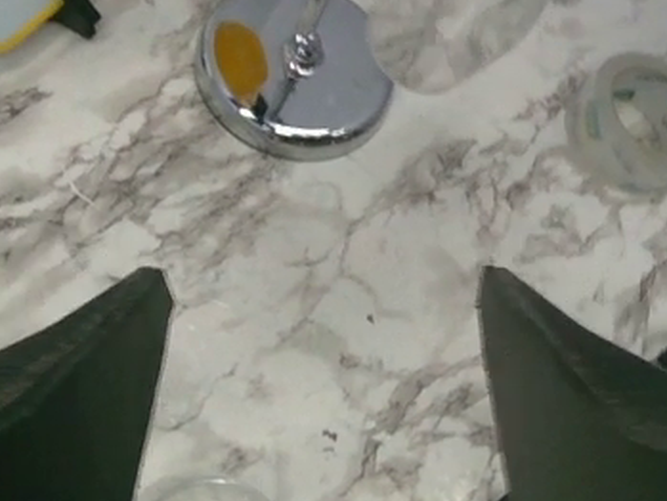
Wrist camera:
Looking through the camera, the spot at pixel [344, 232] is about 0.52 m away.
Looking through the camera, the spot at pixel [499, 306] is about 0.13 m away.
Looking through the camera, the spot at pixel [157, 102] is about 0.51 m away.
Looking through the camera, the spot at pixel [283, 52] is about 0.52 m away.
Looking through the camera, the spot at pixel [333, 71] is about 0.53 m away.
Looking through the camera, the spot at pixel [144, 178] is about 0.49 m away.
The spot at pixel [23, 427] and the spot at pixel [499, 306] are 0.08 m apart.
